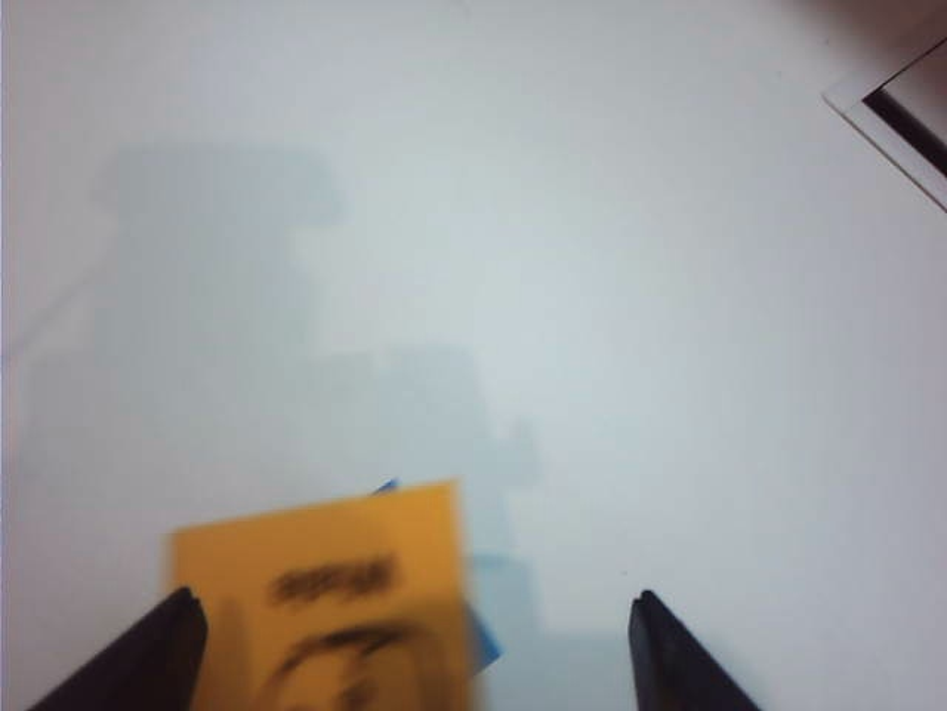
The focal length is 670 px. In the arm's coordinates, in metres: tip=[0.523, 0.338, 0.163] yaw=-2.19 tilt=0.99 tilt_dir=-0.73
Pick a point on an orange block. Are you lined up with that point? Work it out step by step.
Orange block: at (333, 600)
Going straight down, the gripper lands at: (409, 622)
Offset right in the image ≈ -0.013 m
Offset up in the image ≈ 0.003 m
Image right, in the arm's axes = (cos(yaw), sin(yaw)) = (cos(-2.19), sin(-2.19)) = (-0.580, -0.814)
Image up, in the arm's axes = (-sin(yaw), cos(yaw)) = (0.814, -0.580)
Move = offset right × image right + offset up × image up = -0.013 × (-0.580, -0.814) + 0.003 × (0.814, -0.580) = (0.010, 0.009) m
Target = tip + move = (0.523, 0.338) + (0.010, 0.009) = (0.533, 0.347) m
Distance to move = √(0.010² + 0.009²) = 0.013 m
Lined up (within 0.02 m)? 0.013 < 0.02, so yes
